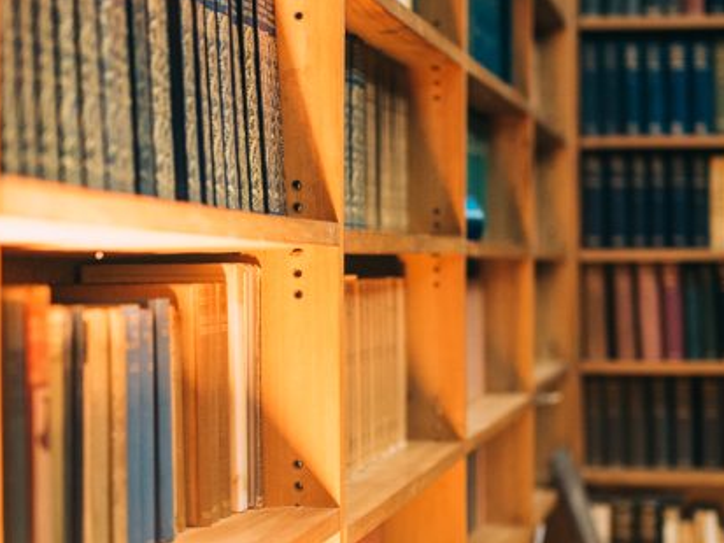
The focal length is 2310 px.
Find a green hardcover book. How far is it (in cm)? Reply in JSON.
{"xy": [88, 27], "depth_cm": 187.0}
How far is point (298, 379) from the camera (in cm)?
223.7
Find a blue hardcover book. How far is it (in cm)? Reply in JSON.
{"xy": [162, 424], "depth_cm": 200.9}
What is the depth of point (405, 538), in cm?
286.6
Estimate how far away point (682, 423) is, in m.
4.141
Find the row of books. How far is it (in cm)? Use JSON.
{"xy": [130, 42], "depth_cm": 195.0}
